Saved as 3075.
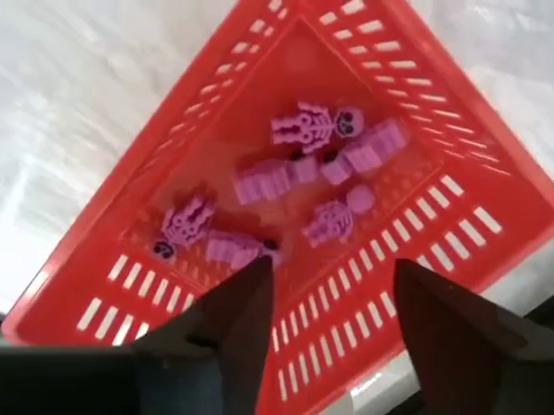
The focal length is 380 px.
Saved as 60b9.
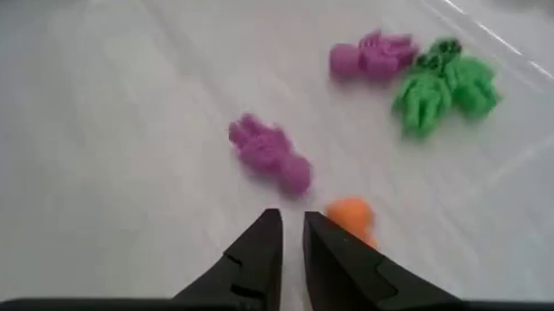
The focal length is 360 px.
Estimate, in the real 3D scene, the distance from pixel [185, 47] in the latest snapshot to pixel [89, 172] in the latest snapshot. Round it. 8 cm.
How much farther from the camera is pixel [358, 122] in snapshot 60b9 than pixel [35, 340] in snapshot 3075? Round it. 5 cm.
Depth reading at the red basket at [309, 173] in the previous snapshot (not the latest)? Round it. 15 cm.
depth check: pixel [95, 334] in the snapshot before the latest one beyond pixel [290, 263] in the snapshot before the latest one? No.
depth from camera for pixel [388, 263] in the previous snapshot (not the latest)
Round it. 15 cm.
